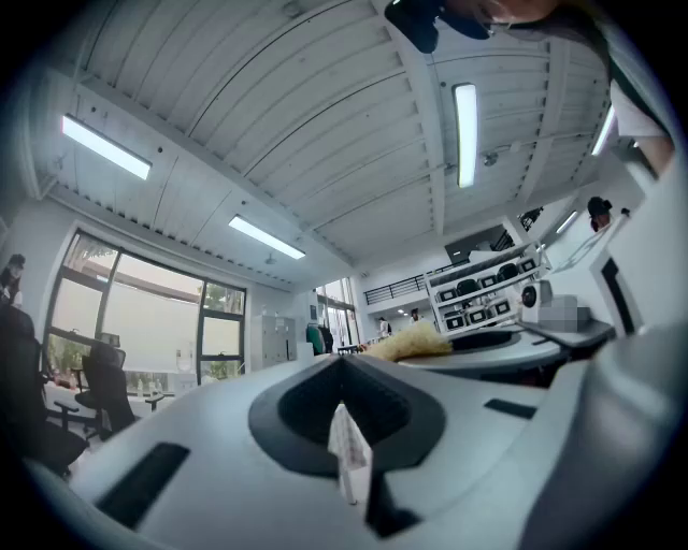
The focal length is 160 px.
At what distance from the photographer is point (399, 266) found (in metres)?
5.909

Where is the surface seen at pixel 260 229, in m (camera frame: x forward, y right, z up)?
(1.772, -0.953, 0.533)

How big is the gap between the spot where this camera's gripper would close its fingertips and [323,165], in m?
1.892

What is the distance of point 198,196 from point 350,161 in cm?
186.0

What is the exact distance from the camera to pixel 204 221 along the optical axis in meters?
1.849

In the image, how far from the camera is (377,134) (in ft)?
4.217

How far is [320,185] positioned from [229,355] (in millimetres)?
3404

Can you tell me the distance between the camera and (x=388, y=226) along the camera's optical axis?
2.640m

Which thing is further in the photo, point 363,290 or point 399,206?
point 363,290

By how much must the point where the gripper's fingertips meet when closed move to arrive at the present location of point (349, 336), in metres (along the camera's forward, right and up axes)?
(4.802, 0.270, -1.931)

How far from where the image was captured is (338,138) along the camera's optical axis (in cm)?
128.6

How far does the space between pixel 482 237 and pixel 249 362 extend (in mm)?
8679

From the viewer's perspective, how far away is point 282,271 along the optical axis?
3.611 m

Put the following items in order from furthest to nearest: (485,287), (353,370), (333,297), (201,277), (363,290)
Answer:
(363,290), (333,297), (201,277), (485,287), (353,370)

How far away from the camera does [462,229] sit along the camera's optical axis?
8.206 ft

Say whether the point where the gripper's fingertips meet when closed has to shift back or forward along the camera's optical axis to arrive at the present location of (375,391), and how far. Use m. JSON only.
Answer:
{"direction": "back", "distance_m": 0.039}

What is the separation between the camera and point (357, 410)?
8.5 cm

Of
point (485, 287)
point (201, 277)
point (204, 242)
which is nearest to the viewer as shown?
point (485, 287)

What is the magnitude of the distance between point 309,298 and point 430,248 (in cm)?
355.6

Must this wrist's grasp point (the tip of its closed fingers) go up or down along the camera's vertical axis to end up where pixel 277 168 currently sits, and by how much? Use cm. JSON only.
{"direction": "up", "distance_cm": 117.8}

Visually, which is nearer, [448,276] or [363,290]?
[448,276]

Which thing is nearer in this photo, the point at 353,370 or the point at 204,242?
the point at 353,370

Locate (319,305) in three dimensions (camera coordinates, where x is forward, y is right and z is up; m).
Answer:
(5.061, -0.677, -1.004)

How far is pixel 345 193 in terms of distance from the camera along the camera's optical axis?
1938 millimetres

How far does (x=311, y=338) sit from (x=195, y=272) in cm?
291.7

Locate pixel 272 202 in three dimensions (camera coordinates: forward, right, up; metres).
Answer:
(1.767, -0.822, 0.862)

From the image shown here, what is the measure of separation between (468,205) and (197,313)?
16.928 feet
